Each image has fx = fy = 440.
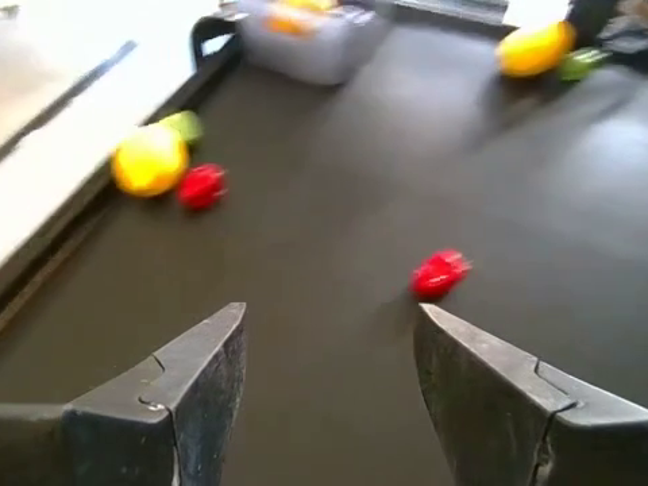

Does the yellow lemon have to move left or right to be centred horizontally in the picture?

right

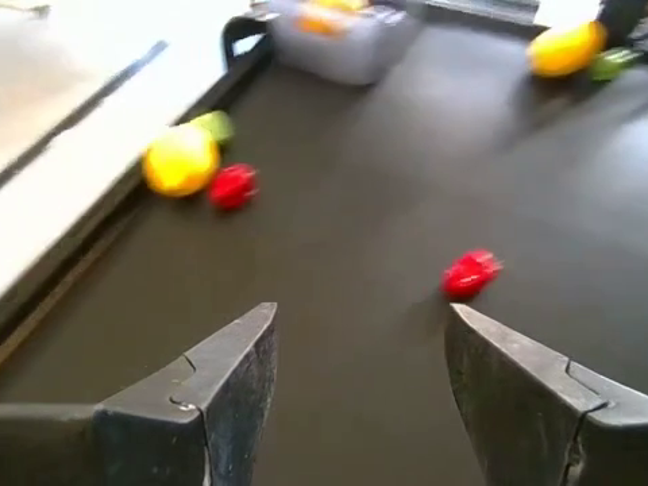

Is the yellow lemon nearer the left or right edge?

left

